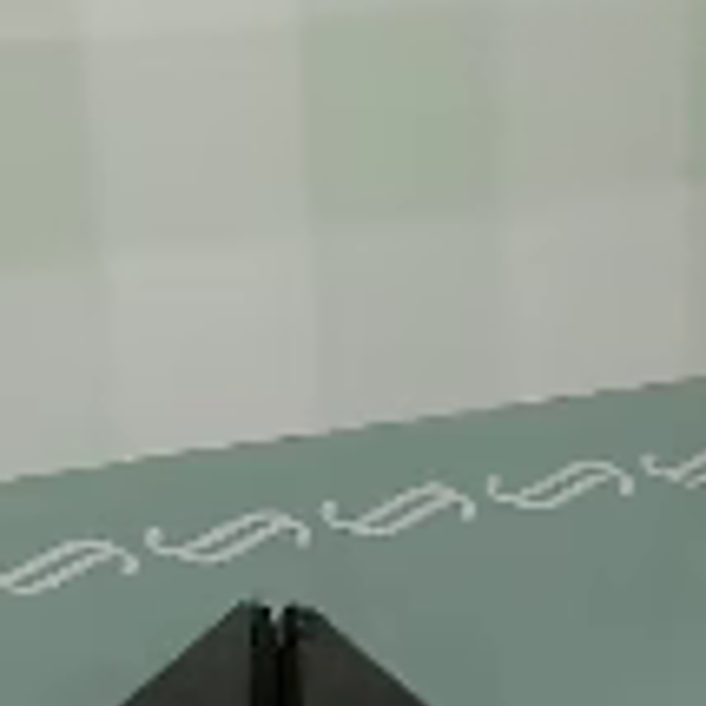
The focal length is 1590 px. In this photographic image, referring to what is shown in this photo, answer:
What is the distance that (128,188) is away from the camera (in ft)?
0.965

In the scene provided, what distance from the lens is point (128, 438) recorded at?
303 millimetres

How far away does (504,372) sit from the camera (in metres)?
0.324

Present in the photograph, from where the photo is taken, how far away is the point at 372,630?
1.068 ft

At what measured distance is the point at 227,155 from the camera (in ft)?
0.980

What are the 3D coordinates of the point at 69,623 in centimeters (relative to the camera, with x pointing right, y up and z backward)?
(-5.5, -5.3, -30.6)

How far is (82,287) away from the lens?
29.5cm

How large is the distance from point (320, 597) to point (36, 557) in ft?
0.191

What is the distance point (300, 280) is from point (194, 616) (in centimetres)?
7.0

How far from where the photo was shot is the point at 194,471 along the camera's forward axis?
0.308m

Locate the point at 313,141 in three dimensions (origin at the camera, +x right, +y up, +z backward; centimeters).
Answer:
(-0.8, 4.0, -30.3)

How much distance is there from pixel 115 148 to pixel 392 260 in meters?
0.058

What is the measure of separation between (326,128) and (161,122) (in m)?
0.032

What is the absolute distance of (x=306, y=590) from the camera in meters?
0.320

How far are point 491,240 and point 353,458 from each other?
0.169 ft

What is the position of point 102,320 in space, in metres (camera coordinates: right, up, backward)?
(-0.047, 0.006, -0.297)

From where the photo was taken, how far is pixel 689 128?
1.067 ft

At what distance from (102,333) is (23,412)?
21 mm
